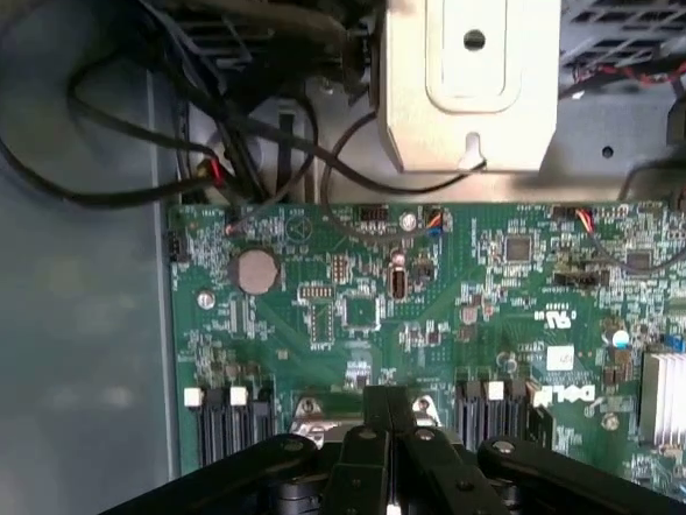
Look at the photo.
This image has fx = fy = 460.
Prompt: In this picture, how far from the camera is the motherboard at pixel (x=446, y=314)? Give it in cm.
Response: Close to 21.7 centimetres.

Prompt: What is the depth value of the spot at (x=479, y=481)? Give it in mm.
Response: Its depth is about 83 millimetres.

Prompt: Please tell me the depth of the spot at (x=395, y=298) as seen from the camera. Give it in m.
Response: 0.216 metres.

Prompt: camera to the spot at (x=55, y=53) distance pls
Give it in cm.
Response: It's roughly 13.4 centimetres from the lens.

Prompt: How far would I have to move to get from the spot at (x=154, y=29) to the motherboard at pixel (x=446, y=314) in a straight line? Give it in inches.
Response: Best guess: 6.6 inches.

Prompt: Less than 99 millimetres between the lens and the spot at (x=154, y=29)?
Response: no

